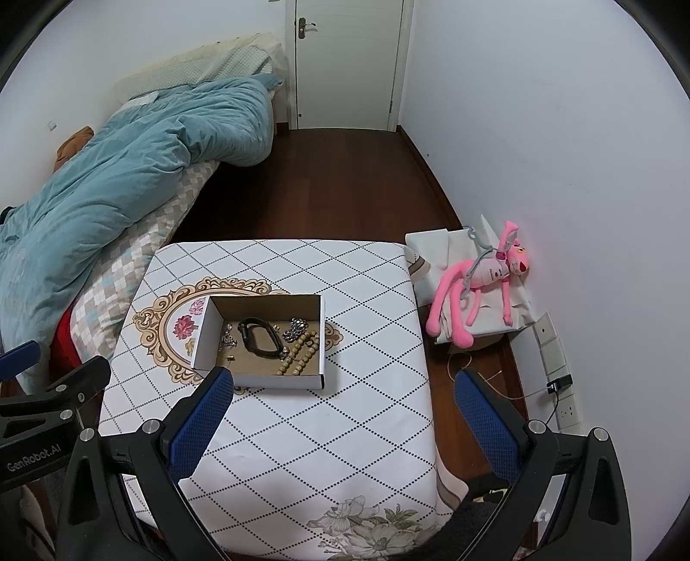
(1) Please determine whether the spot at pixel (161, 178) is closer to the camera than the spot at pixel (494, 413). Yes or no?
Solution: no
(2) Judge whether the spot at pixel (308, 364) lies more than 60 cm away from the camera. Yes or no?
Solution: no
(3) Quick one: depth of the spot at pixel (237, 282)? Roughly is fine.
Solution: 47 cm
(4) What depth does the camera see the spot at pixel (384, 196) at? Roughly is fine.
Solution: 141 cm
